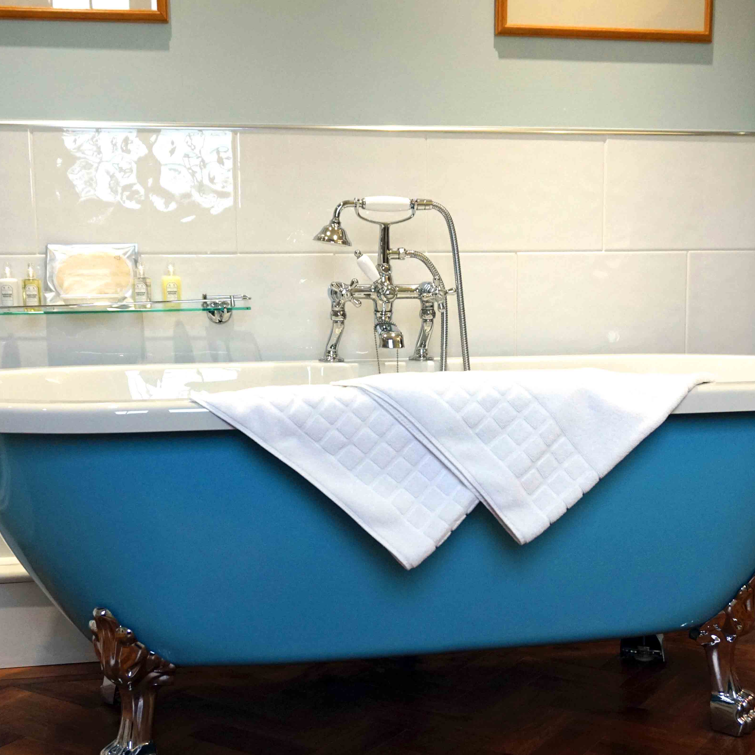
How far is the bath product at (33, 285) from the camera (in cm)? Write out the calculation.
Edges: (30, 264), (32, 306)
Real size ≈ 8.3 cm
Apparent size = √((32 − 30)² + (306 − 264)²) = 42 px
Focal length ≈ 1110 px
Depth = focal length × real size / apparent size = 1110 × 8.3 / 42 = 219.4 cm
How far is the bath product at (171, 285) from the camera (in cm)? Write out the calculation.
Edges: (170, 263), (173, 302)
Real size ≈ 7.8 cm
Apparent size = √((173 − 170)² + (302 − 263)²) = 39 px
Depth = focal length × real size / apparent size = 1110 × 7.8 / 39 = 222.0 cm
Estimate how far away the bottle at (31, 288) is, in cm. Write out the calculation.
Edges: (30, 264), (33, 307)
Real size ≈ 8.4 cm
Apparent size = √((33 − 30)² + (307 − 264)²) = 43 px
Depth = focal length × real size / apparent size = 1110 × 8.4 / 43 = 216.8 cm
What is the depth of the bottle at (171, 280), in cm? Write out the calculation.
Edges: (170, 263), (172, 302)
Real size ≈ 7.7 cm
Apparent size = √((172 − 170)² + (302 − 263)²) = 39 px
Depth = focal length × real size / apparent size = 1110 × 7.7 / 39 = 219.2 cm
